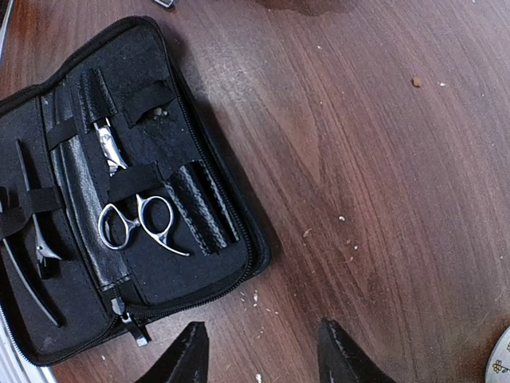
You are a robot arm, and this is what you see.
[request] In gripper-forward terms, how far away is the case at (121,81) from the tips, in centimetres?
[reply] Around 12.9cm.
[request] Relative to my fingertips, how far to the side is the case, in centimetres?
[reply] Left: 10.5cm.
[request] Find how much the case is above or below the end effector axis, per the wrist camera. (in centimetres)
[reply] Up: 9.1cm.
